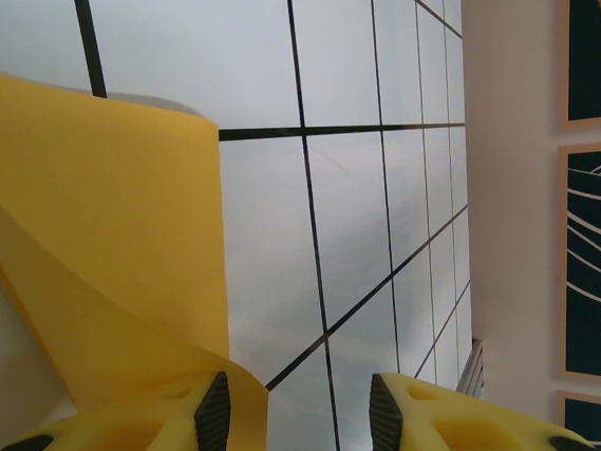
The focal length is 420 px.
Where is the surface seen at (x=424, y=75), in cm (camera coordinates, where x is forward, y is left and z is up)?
(36.1, -10.5, 12.8)

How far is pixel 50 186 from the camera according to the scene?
0.295 feet

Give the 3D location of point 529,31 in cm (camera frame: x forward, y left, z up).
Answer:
(53.4, -28.9, 24.5)

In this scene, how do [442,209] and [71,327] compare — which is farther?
[442,209]

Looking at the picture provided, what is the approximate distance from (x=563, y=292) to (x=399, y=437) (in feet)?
2.016

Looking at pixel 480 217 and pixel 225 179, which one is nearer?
pixel 225 179

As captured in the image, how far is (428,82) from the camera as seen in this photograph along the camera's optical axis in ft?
1.229

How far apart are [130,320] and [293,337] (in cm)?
10.0

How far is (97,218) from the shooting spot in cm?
9.9

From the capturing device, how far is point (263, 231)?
165 mm

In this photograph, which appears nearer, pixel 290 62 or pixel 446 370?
pixel 290 62

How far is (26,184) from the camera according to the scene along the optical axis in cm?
8.6

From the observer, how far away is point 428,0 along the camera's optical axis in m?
0.374

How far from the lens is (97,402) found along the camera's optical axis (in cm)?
9.3

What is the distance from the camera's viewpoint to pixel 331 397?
0.213 metres

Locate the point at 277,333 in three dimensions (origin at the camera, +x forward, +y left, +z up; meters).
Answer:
(0.172, 0.010, -0.045)

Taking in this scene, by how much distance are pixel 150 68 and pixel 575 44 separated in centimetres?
57.5

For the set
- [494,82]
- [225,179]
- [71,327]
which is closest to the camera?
[71,327]

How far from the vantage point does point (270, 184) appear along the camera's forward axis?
0.169 m

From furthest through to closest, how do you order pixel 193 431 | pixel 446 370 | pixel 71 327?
pixel 446 370 → pixel 71 327 → pixel 193 431

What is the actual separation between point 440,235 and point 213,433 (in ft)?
1.219

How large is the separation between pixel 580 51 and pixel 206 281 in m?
0.582

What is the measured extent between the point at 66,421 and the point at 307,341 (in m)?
0.136
